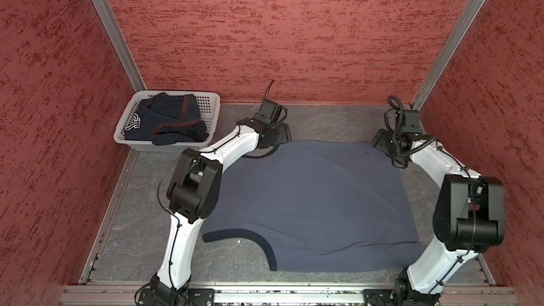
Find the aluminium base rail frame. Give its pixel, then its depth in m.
(489, 305), 0.772 m
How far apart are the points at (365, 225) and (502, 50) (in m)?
0.665
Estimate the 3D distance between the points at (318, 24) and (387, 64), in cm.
34.8
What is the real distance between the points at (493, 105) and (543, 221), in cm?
33.9
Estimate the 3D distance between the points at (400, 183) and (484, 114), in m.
0.341
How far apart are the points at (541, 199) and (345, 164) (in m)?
0.527
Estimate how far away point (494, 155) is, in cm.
85.2
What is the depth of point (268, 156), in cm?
106.2
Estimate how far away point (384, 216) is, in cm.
93.1
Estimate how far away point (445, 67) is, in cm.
109.2
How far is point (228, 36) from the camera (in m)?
1.013
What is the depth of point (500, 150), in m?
0.823
